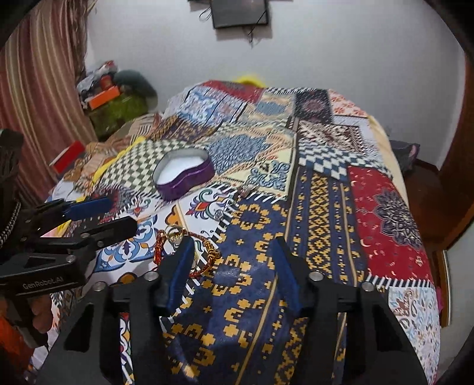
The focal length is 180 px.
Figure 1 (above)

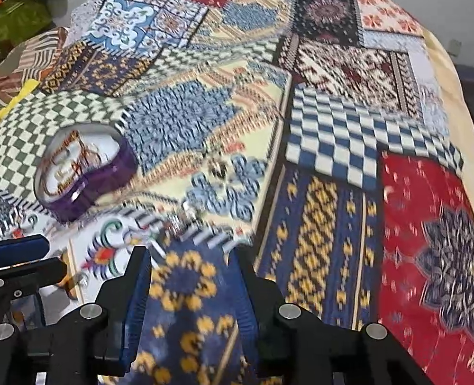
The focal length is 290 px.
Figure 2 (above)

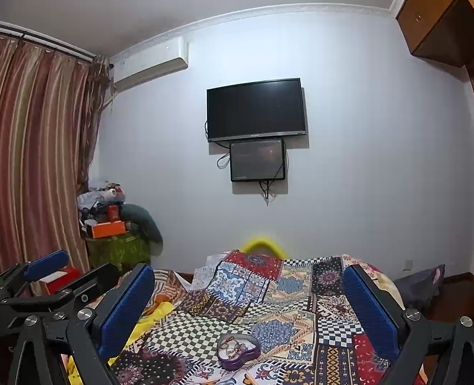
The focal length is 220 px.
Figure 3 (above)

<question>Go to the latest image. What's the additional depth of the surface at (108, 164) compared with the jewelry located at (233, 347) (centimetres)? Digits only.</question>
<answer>164.4</answer>
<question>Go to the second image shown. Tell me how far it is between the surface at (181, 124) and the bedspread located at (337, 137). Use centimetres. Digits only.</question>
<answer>14.9</answer>
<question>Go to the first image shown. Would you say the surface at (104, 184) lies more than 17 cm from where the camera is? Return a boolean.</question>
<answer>true</answer>
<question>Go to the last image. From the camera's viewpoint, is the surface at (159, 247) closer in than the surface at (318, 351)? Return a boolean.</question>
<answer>false</answer>
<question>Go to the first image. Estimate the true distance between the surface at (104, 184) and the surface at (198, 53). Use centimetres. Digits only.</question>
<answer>135.7</answer>
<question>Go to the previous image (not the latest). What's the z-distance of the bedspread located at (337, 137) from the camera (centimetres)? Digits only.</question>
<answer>24.7</answer>
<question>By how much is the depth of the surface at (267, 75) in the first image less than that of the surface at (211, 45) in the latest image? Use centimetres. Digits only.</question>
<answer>55.5</answer>
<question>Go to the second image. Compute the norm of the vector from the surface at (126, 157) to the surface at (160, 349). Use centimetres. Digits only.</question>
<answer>16.6</answer>
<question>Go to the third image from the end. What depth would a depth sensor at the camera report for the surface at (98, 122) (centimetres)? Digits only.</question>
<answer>130.9</answer>
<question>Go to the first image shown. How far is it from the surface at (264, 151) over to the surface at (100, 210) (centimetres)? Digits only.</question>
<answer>24.8</answer>
